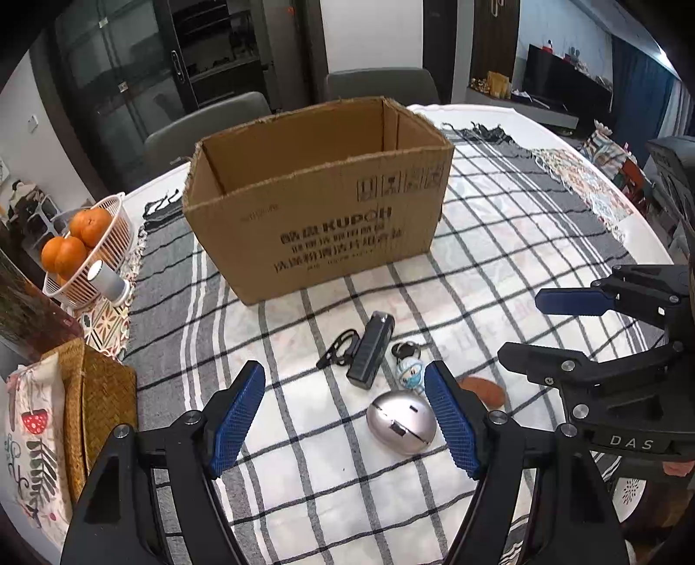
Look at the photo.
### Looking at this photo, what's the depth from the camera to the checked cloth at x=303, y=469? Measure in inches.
It's roughly 7.9 in from the lens.

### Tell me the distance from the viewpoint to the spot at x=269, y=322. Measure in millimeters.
I'd say 281 mm.

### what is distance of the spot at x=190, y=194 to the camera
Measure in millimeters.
Estimated at 185 mm.

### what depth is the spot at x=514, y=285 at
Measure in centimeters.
Roughly 28.1 cm.

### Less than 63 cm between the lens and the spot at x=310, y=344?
Yep.

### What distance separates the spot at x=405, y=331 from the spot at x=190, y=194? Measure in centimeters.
23.8 cm

